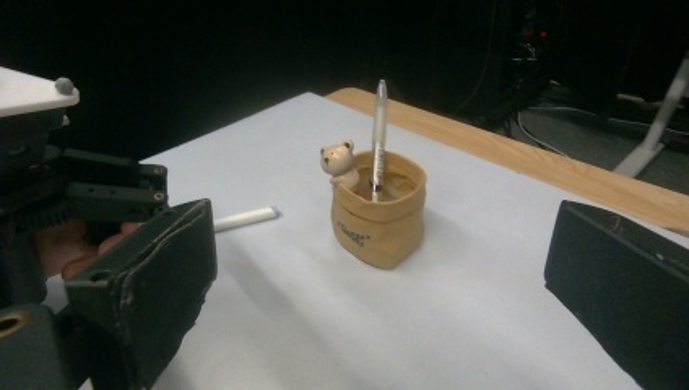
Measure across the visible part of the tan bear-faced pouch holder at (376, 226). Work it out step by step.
Physical size ≈ 7.5 cm
Edge pixels: (332, 208), (421, 211)
Size in pixels = √((421 - 332)² + (211 - 208)²) = 89 px
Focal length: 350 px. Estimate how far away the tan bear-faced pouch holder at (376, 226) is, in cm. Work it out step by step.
Depth = focal length × physical size / size in pixels = 350 × 7.5 / 89 = 29.5 cm
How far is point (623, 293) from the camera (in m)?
0.069
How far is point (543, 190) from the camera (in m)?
0.368
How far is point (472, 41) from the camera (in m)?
1.378
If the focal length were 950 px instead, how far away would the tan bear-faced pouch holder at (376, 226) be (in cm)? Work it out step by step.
Depth = focal length × physical size / size in pixels = 950 × 7.5 / 89 = 80.1 cm
